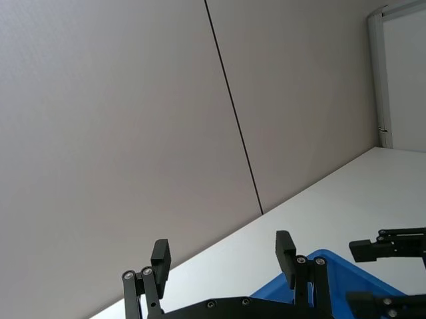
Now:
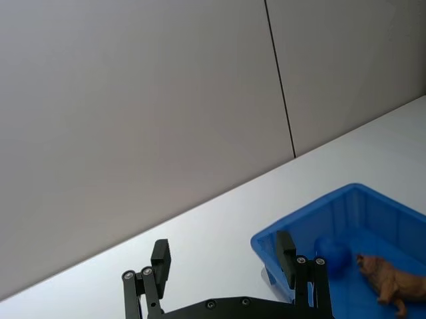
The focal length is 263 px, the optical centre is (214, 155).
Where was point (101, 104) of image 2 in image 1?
[52, 176]
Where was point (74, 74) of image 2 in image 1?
[22, 146]
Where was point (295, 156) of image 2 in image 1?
[262, 212]
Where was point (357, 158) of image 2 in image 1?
[321, 214]
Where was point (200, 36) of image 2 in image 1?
[160, 103]
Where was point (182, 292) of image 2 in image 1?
out of view
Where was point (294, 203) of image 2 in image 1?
[264, 269]
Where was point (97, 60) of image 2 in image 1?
[49, 130]
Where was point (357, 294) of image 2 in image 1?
out of view
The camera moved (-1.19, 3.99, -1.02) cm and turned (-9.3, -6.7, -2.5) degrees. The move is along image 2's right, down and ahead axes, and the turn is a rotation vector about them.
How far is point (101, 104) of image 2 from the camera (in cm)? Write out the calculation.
In image 1: (52, 176)
Lens distortion: small
Without the rotation = (52, 176) rotated by (9.3, 6.7, 2.5) degrees = (92, 127)
Disparity in y = 127 - 104 = 23 px
Pixels from centre = 127 - 155 = -28 px
Depth = (focal length * move down - pixels from centre * move ahead) / disparity = (263 * 3.99 - (-28) * (-1.02)) / 23 = (1049.37 - 28.56) / 23 = 1020.81 / 23 = 44.4 cm
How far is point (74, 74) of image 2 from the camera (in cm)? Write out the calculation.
In image 1: (22, 146)
Lens distortion: small
Without the rotation = (22, 146) rotated by (9.3, 6.7, 2.5) degrees = (64, 98)
Disparity in y = 98 - 74 = 24 px
Pixels from centre = 98 - 155 = -57 px
Depth = (focal length * move down - pixels from centre * move ahead) / disparity = (263 * 3.99 - (-57) * (-1.02)) / 24 = (1049.37 - 58.14) / 24 = 991.23 / 24 = 41.3 cm
